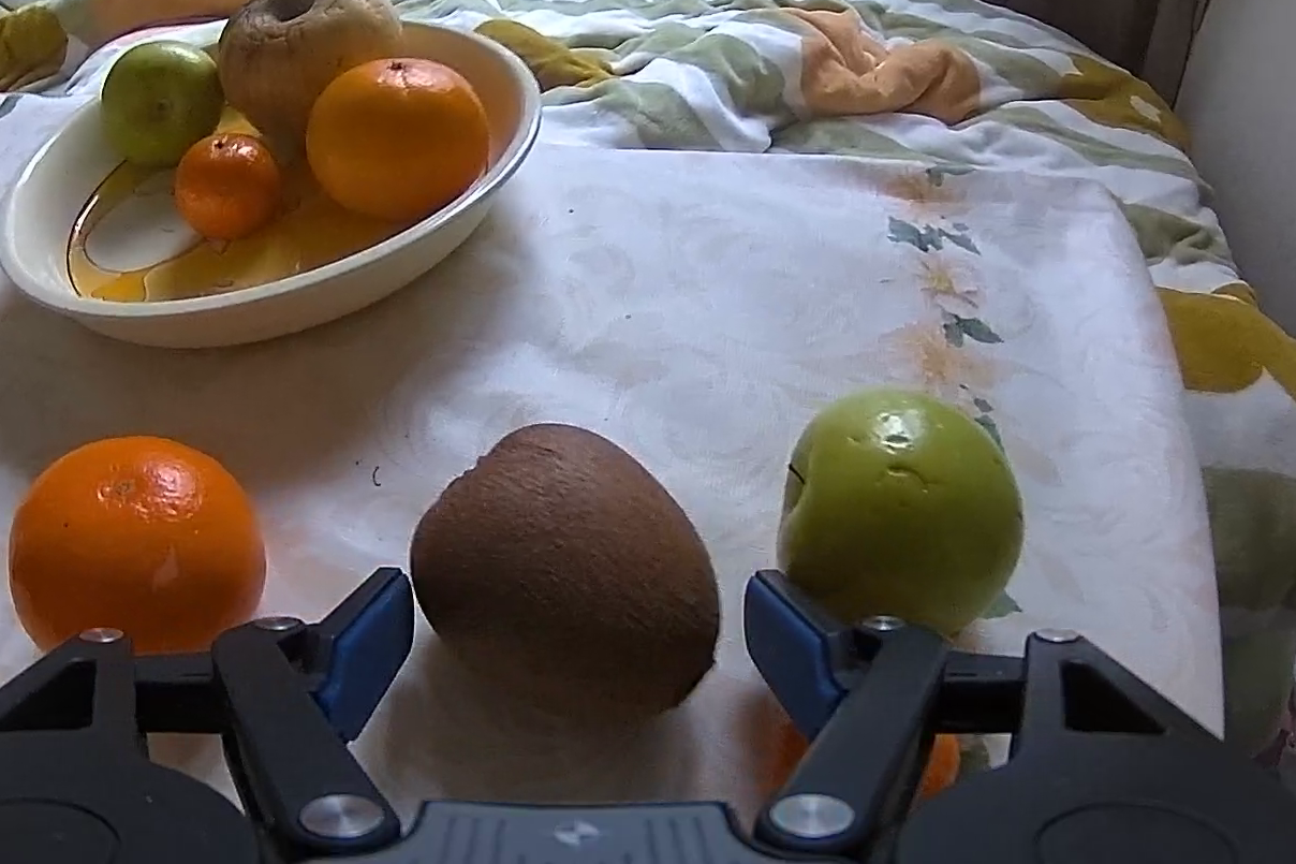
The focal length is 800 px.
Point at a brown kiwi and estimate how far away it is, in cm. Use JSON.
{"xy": [569, 568], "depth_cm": 11.4}
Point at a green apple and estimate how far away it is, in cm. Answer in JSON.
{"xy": [903, 509], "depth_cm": 14.2}
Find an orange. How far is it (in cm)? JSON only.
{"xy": [136, 541], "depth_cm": 13.5}
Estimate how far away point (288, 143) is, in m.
0.265
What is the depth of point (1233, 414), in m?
0.330
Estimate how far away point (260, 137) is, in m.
0.270
